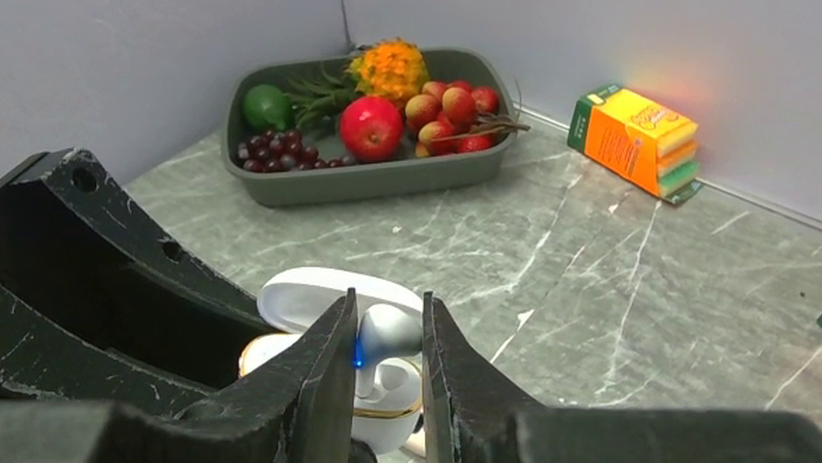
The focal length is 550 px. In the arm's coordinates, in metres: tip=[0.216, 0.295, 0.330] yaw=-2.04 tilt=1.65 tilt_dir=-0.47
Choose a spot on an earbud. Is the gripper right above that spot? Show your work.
Earbud: at (390, 333)
Where the gripper would land: (388, 311)
Gap right in the picture: about 0.001 m
Gap up in the picture: about -0.007 m
Picture right, in the arm's axes = (cos(yaw), sin(yaw)) = (cos(-2.04), sin(-2.04)) = (-0.452, -0.892)
Picture up, in the arm's axes = (-sin(yaw), cos(yaw)) = (0.892, -0.452)
Move = gap right * picture right + gap up * picture up = 0.001 * (-0.452, -0.892) + (-0.007) * (0.892, -0.452) = (-0.007, 0.002) m
New position = tip + move = (0.216, 0.295) + (-0.007, 0.002) = (0.209, 0.297) m
Length of the move = sqrt((-0.007)^2 + 0.002^2) = 0.007 m
Lined up (within 0.02 m)? 0.007 < 0.02, so yes
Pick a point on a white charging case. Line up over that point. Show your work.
White charging case: at (301, 294)
Where the gripper would land: (388, 311)
Gap right in the picture: about -0.026 m
Gap up in the picture: about 0.011 m
Picture right, in the arm's axes = (cos(yaw), sin(yaw)) = (cos(-2.04), sin(-2.04)) = (-0.452, -0.892)
Picture up, in the arm's axes = (-sin(yaw), cos(yaw)) = (0.892, -0.452)
Move = gap right * picture right + gap up * picture up = -0.026 * (-0.452, -0.892) + 0.011 * (0.892, -0.452) = (0.022, 0.018) m
New position = tip + move = (0.216, 0.295) + (0.022, 0.018) = (0.238, 0.313) m
Length of the move = sqrt(0.022^2 + 0.018^2) = 0.028 m
Lined up to begin with (within 0.02 m)? 0.028 >= 0.02, so no
